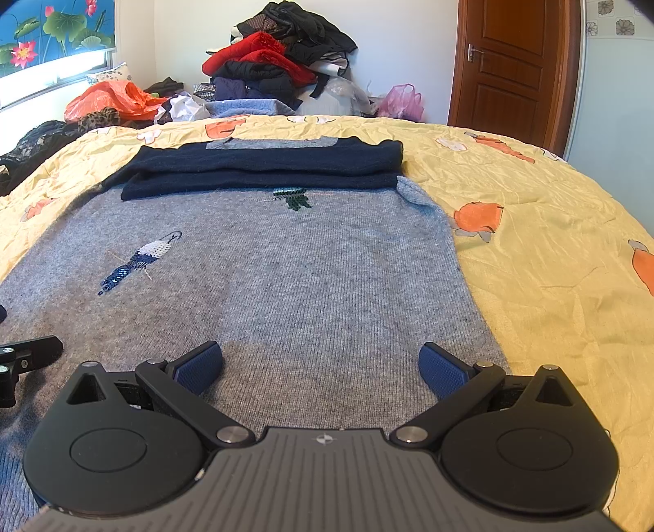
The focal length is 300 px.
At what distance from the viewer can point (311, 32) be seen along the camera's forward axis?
1502mm

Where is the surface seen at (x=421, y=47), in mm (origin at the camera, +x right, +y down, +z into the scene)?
(719, -1653, 1685)

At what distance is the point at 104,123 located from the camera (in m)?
0.666

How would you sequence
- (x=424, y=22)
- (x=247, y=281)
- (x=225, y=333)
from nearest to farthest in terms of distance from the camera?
(x=225, y=333), (x=247, y=281), (x=424, y=22)

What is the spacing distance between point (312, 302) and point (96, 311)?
143mm

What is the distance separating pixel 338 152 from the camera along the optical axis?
36.0 cm

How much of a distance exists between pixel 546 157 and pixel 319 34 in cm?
176.5

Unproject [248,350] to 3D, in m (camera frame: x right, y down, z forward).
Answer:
(-0.037, 0.037, 0.144)

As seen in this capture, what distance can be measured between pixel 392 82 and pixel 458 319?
7.609 ft

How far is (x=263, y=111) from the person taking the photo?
815 mm

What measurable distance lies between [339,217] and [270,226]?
5.7 centimetres

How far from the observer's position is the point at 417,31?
5.289 feet

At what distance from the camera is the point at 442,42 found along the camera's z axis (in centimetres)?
161.6

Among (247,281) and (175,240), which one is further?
(175,240)

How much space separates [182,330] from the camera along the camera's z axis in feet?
0.498

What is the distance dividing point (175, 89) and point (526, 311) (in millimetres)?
2965

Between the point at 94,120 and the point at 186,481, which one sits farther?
the point at 94,120

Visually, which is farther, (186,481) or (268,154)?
(268,154)

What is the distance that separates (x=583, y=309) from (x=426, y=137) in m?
0.423

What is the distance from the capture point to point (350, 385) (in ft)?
0.425

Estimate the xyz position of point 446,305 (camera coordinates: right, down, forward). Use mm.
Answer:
(72, 18, 168)

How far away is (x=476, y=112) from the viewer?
184.4 centimetres

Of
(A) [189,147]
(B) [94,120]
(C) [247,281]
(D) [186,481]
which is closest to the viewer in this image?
(D) [186,481]
